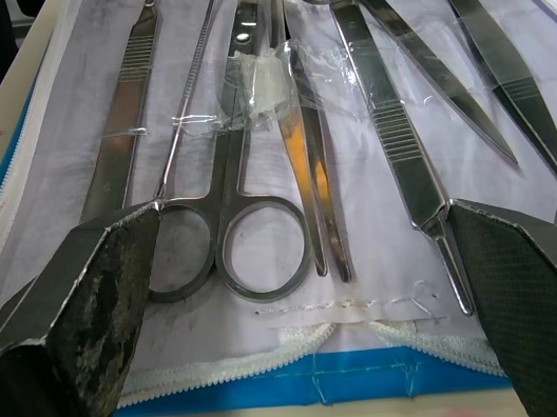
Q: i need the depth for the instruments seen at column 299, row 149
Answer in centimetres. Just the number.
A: 11
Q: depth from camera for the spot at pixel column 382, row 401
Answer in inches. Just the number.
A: 3
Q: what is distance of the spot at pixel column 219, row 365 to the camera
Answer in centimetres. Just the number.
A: 8
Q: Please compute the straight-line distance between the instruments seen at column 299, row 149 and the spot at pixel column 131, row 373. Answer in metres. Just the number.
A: 0.07
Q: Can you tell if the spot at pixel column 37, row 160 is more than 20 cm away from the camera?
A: No.
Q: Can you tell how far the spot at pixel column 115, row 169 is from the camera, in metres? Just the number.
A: 0.11
